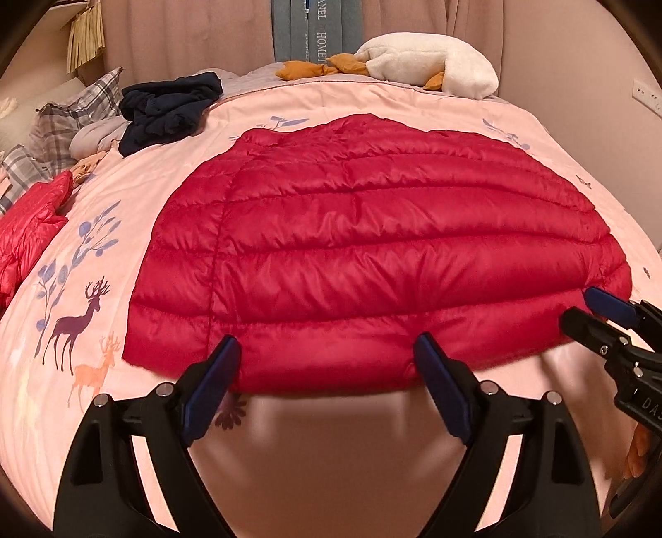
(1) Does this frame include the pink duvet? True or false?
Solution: true
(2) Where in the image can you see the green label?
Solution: can't see any green label
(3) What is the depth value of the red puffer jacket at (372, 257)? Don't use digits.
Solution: twelve centimetres
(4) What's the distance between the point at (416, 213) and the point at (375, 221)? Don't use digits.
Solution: two centimetres
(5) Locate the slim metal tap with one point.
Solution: no slim metal tap in this image
